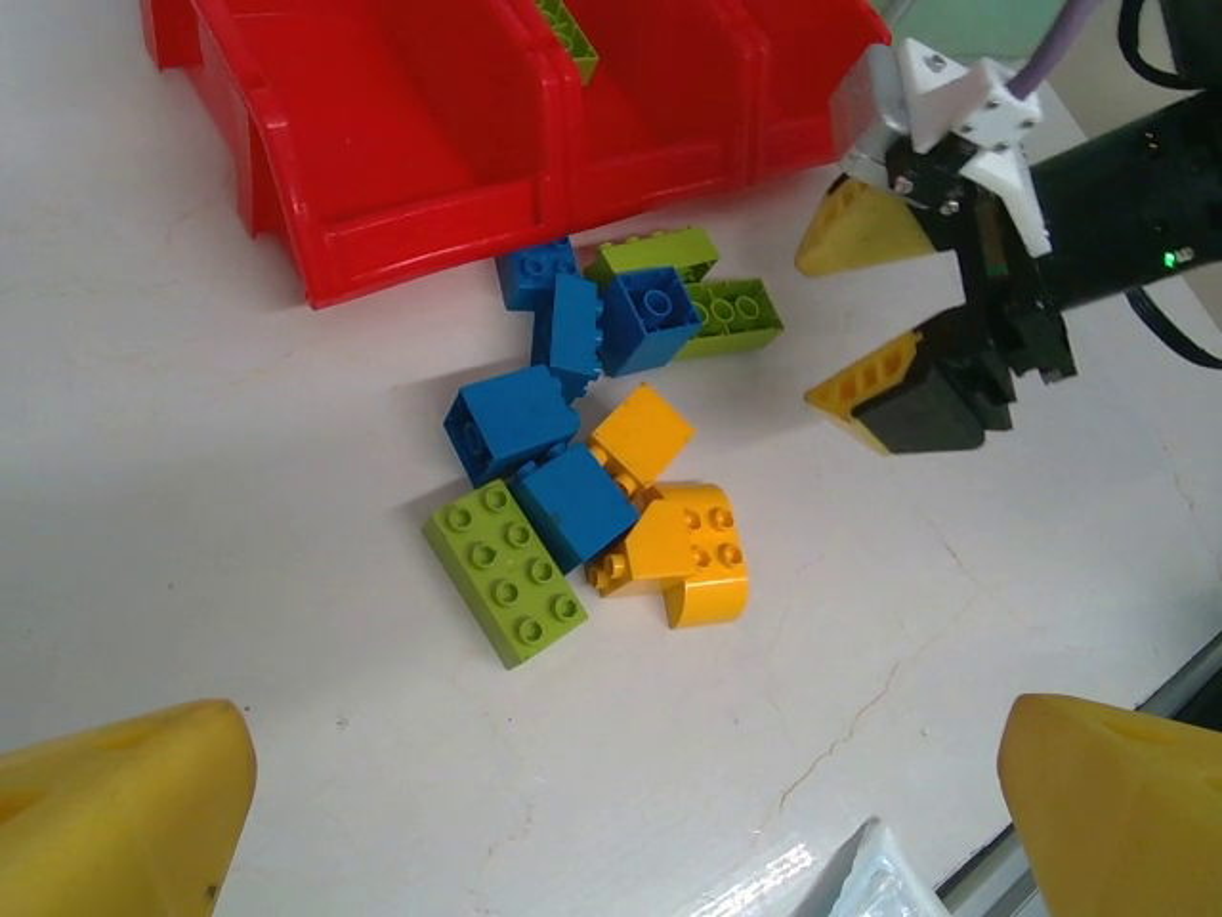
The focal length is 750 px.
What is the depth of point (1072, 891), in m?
0.081
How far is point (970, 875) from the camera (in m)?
0.325
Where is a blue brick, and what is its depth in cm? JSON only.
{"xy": [506, 419], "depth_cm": 28.6}
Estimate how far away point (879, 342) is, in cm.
44.0
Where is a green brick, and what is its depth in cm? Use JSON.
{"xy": [516, 591], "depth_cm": 27.1}
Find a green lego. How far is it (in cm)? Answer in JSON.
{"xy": [684, 249], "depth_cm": 36.0}
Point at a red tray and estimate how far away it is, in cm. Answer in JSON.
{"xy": [413, 138], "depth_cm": 35.6}
